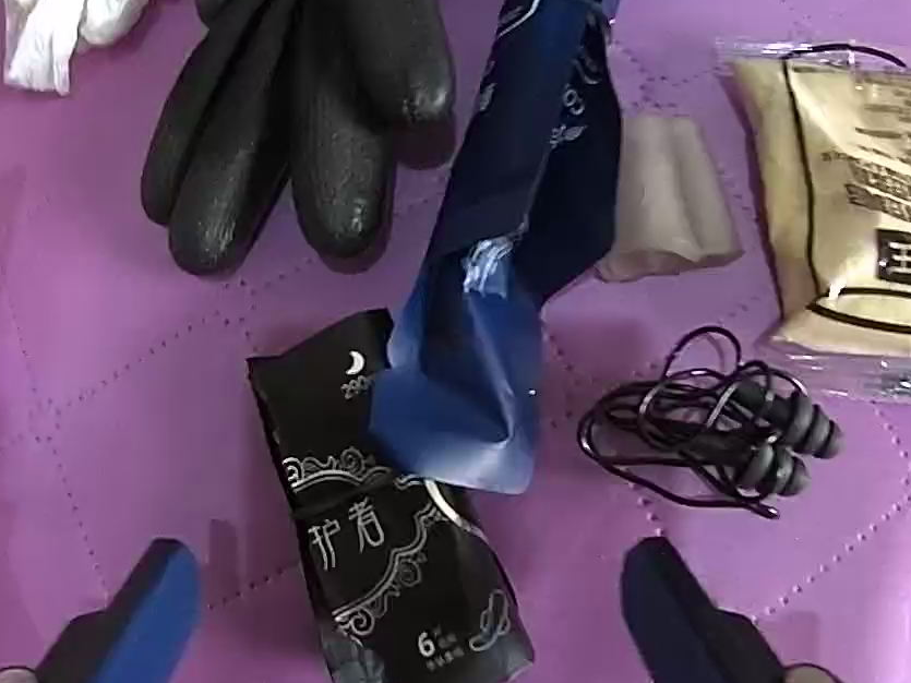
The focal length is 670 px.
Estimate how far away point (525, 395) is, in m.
0.133
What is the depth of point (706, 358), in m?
0.139
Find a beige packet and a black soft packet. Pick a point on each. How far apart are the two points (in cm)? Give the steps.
Beige packet: at (873, 190), depth: about 12.5 cm
Black soft packet: at (406, 584), depth: about 11.7 cm
Offset across the image: about 13.4 cm
Depth offset = 12.5 - 11.7 = 0.8 cm
Distance = sqrt(offset across the image^2 + depth offset^2) = sqrt(13.4^2 + 0.8^2) = 13.4 cm
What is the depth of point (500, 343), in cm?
13.2
